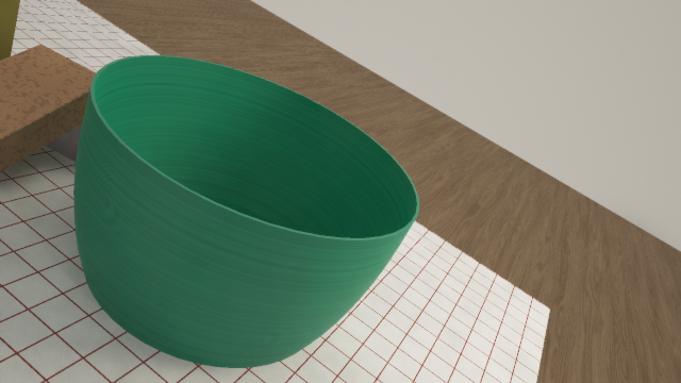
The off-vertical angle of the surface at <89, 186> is 5°.
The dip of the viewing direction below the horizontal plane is 24°.
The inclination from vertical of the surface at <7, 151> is 0°.
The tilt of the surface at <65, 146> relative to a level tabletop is 90°.
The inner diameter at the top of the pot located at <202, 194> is 206 millimeters.
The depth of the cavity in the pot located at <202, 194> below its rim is 108 millimeters.
